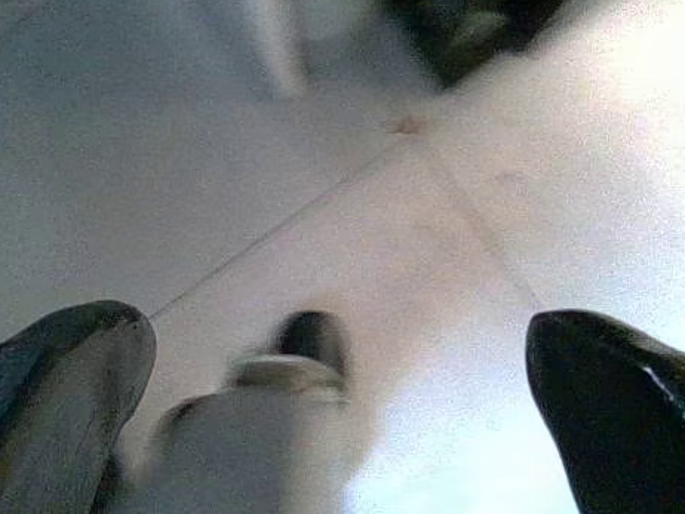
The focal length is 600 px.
### For this photo, is point [368, 208] or point [55, 427] closer to the camera?
point [55, 427]

### Estimate the depth separation of point [423, 246] relative to point [97, 430]. Measure in millimeters.
531

### How far do you reckon point [392, 294] is from point [368, 208]? Measure in millimeters.
90

### How far back from the lens is point [421, 126]? Measure in millimeters.
623

### Where along the depth axis is point [392, 294], counting from the camera? Measure in millimeters.
610

